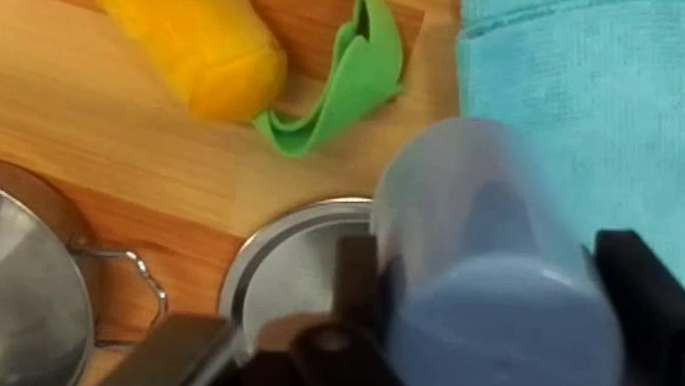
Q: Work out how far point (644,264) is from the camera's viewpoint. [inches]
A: around 6.0 inches
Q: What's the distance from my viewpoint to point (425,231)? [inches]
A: around 6.4 inches
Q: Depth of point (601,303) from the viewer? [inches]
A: around 5.7 inches
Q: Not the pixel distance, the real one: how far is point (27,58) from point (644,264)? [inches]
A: around 8.5 inches
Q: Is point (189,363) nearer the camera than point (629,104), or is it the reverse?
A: point (189,363)
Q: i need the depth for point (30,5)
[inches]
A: around 11.3 inches
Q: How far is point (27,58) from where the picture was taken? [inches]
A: around 11.6 inches
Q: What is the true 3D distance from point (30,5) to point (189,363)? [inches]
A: around 8.1 inches
